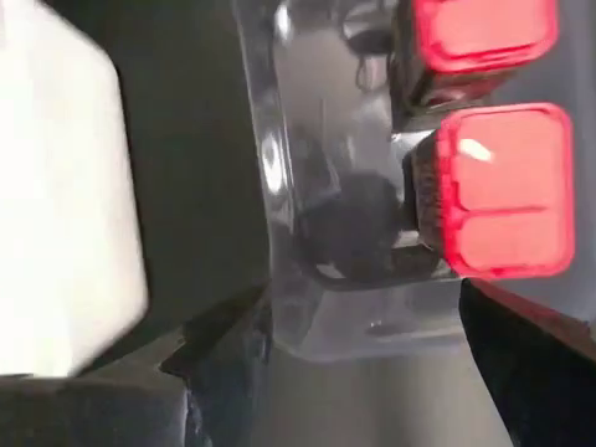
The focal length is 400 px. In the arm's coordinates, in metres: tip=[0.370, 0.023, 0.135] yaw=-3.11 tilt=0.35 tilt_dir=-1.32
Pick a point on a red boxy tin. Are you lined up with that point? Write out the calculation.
Red boxy tin: at (493, 162)
Spot straight below the gripper: (370, 252)
Error right in the picture ≈ 0.045 m
Error up in the picture ≈ 0.042 m
Picture right, in the arm's axes = (cos(yaw), sin(yaw)) = (cos(-3.11), sin(-3.11)) = (-1.000, -0.032)
Picture up, in the arm's axes = (-sin(yaw), cos(yaw)) = (0.032, -1.000)
Move = error right * picture right + error up * picture up = 0.045 * (-1.000, -0.032) + 0.042 * (0.032, -1.000) = (-0.044, -0.043) m
New position = tip + move = (0.370, 0.023) + (-0.044, -0.043) = (0.326, -0.020) m
Distance to move = sqrt((-0.044)^2 + (-0.043)^2) = 0.062 m
Lined up (within 0.02 m)? 0.062 >= 0.02, so no
